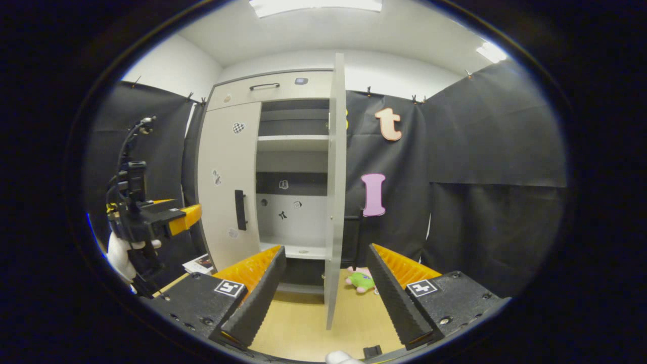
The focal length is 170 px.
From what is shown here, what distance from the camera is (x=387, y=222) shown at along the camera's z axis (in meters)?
0.333

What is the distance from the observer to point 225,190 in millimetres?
154

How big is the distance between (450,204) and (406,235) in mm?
129

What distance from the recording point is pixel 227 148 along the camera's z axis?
15.1cm

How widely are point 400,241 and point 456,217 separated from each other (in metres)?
0.146

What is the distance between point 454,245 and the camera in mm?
234

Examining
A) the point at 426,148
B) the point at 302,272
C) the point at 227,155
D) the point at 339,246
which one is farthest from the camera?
the point at 426,148

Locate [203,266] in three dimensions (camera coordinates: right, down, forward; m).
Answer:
(-0.200, 0.152, 0.179)

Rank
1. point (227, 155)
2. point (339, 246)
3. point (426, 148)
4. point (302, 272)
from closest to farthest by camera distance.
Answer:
point (339, 246) → point (227, 155) → point (302, 272) → point (426, 148)

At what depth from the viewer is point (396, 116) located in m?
0.335

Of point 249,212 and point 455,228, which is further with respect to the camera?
point 455,228

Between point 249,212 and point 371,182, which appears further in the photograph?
point 371,182

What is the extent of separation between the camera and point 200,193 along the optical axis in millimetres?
153

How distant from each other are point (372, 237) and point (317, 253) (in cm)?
19.1

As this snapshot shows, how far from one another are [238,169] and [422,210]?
369 mm

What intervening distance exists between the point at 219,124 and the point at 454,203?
0.422 metres

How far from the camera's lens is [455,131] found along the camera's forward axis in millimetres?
232

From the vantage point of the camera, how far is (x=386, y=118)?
336 millimetres

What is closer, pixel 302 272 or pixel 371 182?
pixel 302 272

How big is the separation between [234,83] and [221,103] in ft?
0.125

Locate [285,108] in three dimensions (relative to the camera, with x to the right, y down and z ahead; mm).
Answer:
(-48, -110, 178)

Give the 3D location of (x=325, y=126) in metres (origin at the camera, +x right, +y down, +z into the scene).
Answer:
(0.002, -0.103, 0.232)

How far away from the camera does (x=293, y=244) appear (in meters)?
0.226
